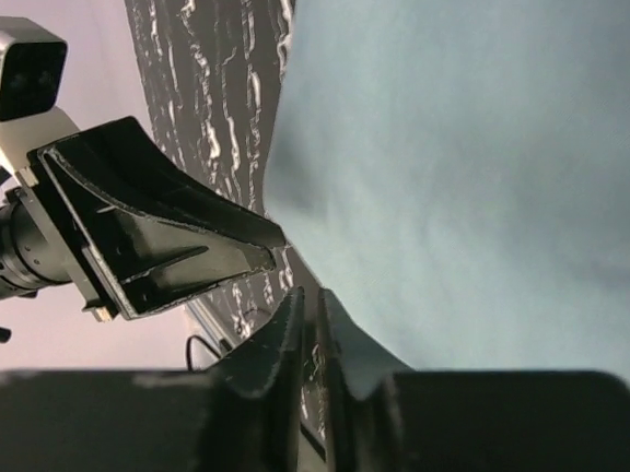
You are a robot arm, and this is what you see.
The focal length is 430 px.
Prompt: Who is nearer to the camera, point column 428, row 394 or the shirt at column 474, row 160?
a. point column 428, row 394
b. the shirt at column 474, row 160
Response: a

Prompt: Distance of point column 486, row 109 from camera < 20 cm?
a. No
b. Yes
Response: b

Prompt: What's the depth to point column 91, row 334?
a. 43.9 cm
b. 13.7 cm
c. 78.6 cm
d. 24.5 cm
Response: c

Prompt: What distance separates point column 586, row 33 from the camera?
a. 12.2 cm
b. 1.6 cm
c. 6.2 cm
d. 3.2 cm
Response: a

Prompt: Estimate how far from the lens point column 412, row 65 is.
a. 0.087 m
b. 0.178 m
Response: b

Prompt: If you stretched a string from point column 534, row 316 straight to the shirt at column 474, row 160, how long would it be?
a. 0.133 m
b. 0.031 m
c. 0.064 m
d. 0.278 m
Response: c

